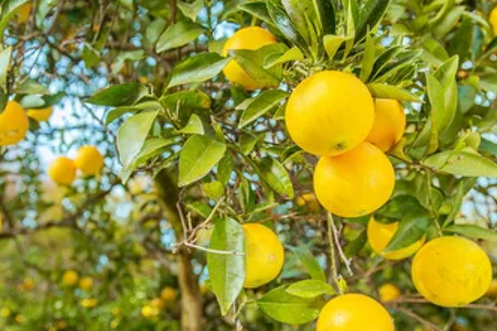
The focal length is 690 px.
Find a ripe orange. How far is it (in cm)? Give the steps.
Location: (330, 113)
Endpoints: (288, 129), (372, 96)
Size in pixels = sqrt((372 - 288)^2 + (129 - 96)^2) = 90 px
Physical size: about 7.0 cm
Depth = focal length * physical size / size in pixels = 690 * 7.0 / 90 = 53.7 cm
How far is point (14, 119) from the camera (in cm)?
77.3
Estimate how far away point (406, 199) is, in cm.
67.6
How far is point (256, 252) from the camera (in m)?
0.63
